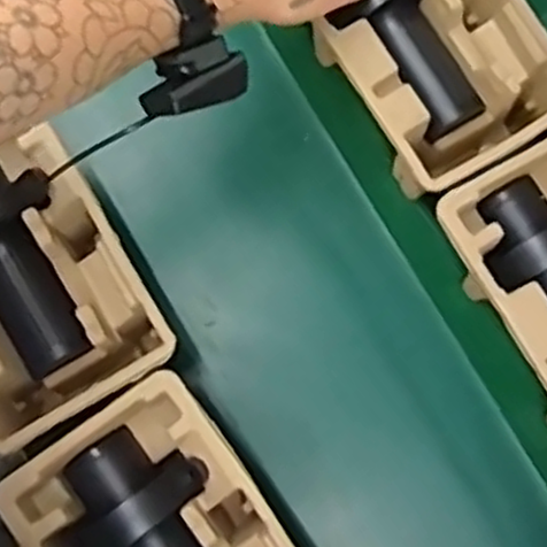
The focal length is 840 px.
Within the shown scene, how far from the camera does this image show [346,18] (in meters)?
0.623

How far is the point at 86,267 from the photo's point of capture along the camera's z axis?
2.068 ft

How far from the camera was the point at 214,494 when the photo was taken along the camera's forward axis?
0.581 meters

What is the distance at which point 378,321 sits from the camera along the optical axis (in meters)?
0.838

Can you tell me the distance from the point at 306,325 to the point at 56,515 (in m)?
0.360

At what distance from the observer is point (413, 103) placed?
617 mm

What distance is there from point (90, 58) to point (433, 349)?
496 mm

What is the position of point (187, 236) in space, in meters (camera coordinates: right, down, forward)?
(-0.089, -0.040, 0.879)

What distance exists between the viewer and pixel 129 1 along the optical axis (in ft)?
1.509

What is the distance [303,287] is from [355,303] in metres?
0.056

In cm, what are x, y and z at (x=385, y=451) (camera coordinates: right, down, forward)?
(11.1, 17.5, 84.0)

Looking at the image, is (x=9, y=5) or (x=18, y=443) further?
(x=18, y=443)

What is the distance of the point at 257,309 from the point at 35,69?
494 mm

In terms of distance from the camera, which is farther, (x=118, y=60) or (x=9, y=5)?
(x=118, y=60)

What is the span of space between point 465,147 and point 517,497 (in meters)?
0.324

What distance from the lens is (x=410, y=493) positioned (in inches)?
32.30

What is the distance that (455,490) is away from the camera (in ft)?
2.627

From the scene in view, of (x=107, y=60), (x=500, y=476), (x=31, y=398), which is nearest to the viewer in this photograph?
(x=107, y=60)

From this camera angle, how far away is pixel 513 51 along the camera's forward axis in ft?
2.100

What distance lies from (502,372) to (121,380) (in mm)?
332

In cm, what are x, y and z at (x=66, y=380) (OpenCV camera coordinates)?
(-15.6, 8.0, 64.3)

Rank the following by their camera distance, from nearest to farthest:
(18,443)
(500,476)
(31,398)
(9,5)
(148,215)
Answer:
(9,5), (18,443), (31,398), (500,476), (148,215)

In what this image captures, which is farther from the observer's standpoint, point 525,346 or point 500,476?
point 500,476
